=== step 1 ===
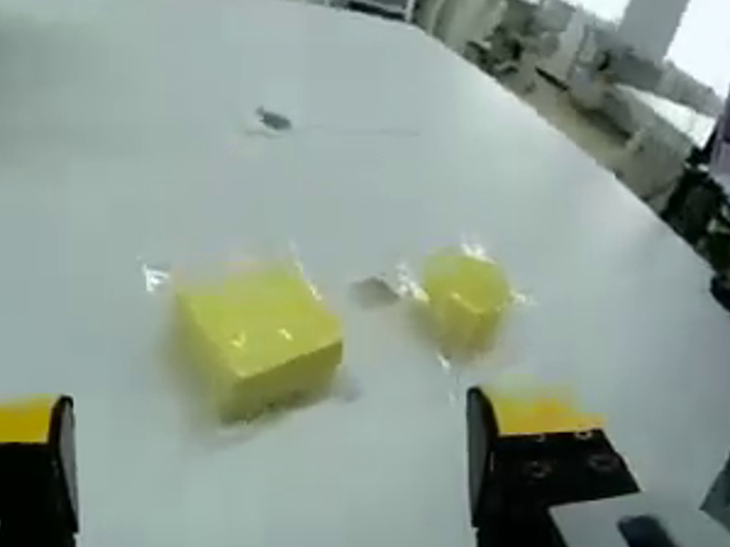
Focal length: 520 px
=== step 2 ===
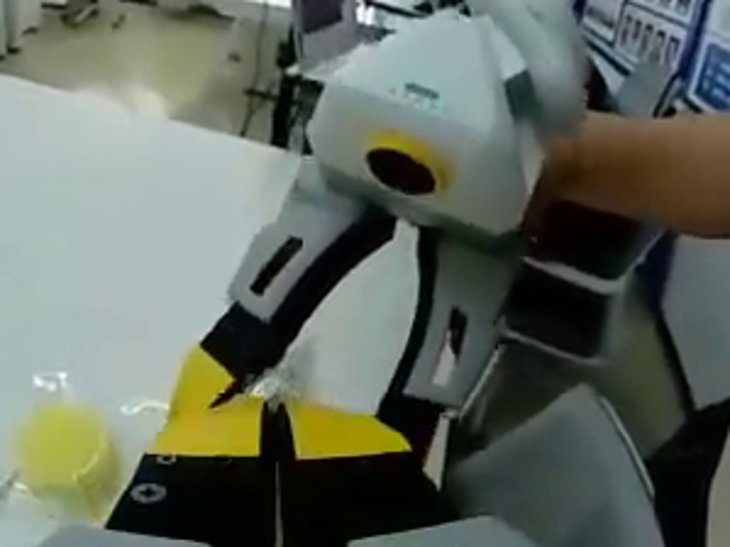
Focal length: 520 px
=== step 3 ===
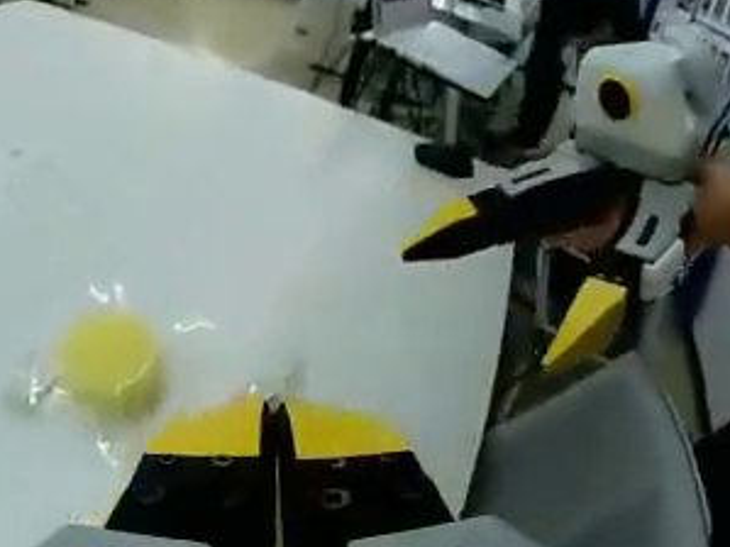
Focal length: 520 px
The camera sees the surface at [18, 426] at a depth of 31.3 centimeters.
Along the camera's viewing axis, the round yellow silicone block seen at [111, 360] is 34.9 centimeters out.
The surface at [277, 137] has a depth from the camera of 74.0 centimeters.
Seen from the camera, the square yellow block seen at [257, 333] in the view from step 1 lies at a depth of 30.2 centimeters.
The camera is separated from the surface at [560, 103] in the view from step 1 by 448.7 centimeters.
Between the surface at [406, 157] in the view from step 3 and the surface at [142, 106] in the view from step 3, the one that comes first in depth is the surface at [142, 106] in the view from step 3.
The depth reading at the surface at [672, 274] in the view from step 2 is 213.5 centimeters.
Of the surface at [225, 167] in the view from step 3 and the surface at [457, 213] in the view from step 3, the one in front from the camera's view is the surface at [457, 213] in the view from step 3.
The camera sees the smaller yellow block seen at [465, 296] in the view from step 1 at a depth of 41.4 centimeters.
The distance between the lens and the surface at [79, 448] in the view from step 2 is 34.0 centimeters.
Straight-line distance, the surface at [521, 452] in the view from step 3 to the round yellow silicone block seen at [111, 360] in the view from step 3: 33.8 centimeters.
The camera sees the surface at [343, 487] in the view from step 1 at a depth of 29.6 centimeters.
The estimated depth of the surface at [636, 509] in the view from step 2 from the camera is 29.2 centimeters.
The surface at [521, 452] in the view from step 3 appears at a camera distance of 41.5 centimeters.
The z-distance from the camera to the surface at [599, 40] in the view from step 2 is 337.5 centimeters.
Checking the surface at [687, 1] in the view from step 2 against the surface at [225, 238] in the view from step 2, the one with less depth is the surface at [225, 238] in the view from step 2.
